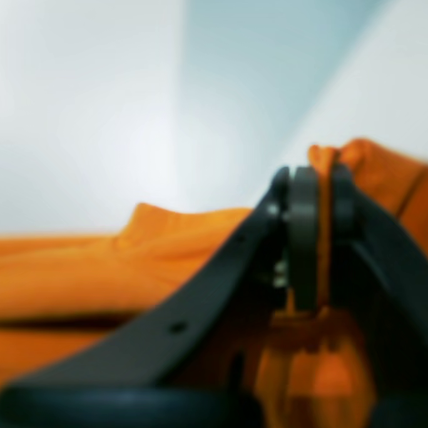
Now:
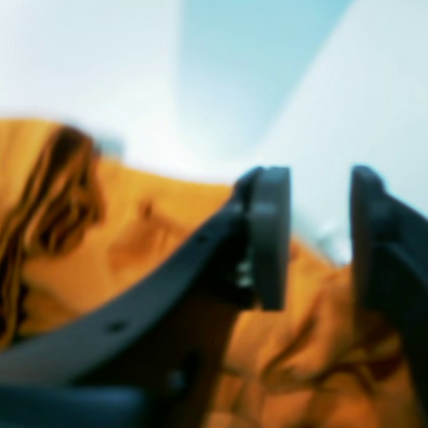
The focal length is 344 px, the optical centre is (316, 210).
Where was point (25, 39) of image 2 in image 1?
[34, 97]
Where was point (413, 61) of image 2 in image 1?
[392, 142]
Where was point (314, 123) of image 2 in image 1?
hidden
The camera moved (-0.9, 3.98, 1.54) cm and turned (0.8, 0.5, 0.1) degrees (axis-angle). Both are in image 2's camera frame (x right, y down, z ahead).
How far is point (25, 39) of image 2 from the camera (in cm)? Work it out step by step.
In image 1: (34, 97)
Lens distortion: small
Corrected for the turn = (34, 97) rotated by (-0.8, -0.5, -0.1) degrees = (30, 102)
Parallax in y = 102 - 39 = 63 px
Pixels from centre = 102 - 210 = -108 px
Depth = (focal length × move down - pixels from centre × move ahead) / parallax = (344 × 3.98 - (-108) × 1.54) / 63 = (1369.12 - (-166.32)) / 63 = 1535.44 / 63 = 24.4 cm
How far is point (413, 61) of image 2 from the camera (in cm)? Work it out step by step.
In image 1: (392, 142)
Lens distortion: small
Corrected for the turn = (392, 142) rotated by (-0.8, -0.5, -0.1) degrees = (389, 147)
Parallax in y = 147 - 61 = 86 px
Pixels from centre = 147 - 210 = -63 px
Depth = (focal length × move down - pixels from centre × move ahead) / parallax = (344 × 3.98 - (-63) × 1.54) / 86 = (1369.12 - (-97.02)) / 86 = 1466.14 / 86 = 17.0 cm
